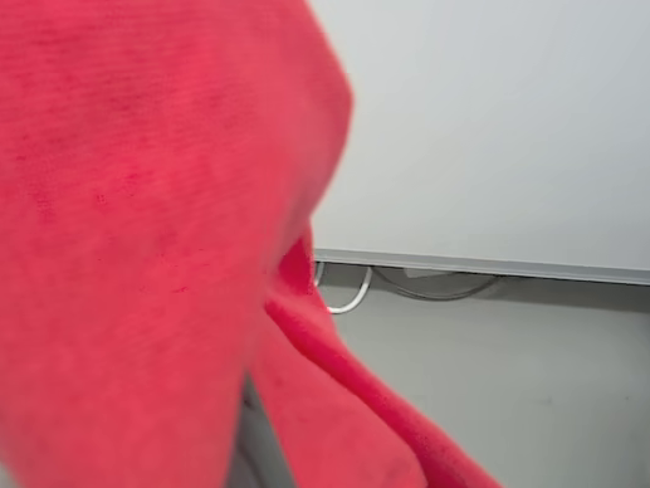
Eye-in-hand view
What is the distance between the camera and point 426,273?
About 84.0 cm from the camera.
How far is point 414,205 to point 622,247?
Looks like 21.6 cm.
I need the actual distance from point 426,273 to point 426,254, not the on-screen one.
I get 8.4 cm.
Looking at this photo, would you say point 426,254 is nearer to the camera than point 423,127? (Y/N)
N
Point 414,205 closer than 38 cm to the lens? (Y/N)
N
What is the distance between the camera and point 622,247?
Somewhere near 72.2 cm.
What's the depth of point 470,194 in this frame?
Somewhere near 70.2 cm.
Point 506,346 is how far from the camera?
The camera is 75.8 cm from point 506,346.
